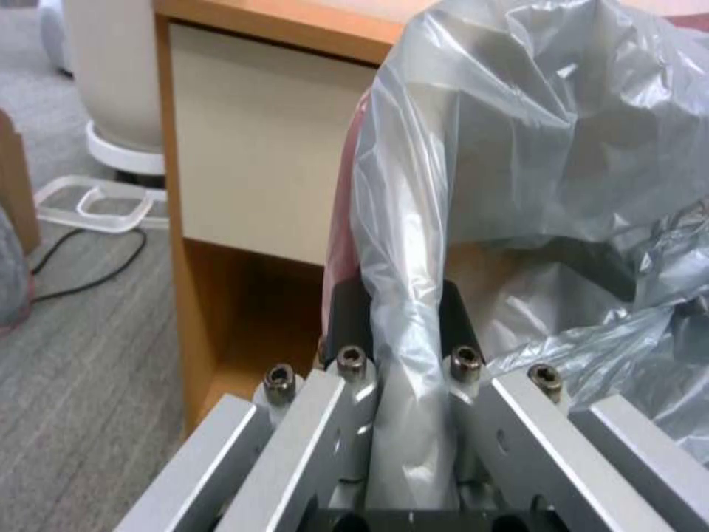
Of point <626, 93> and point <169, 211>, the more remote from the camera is point <169, 211>.
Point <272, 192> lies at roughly 325 mm from the camera.
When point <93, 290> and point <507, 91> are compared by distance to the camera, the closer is point <507, 91>.
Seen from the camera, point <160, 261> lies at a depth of 791 mm.
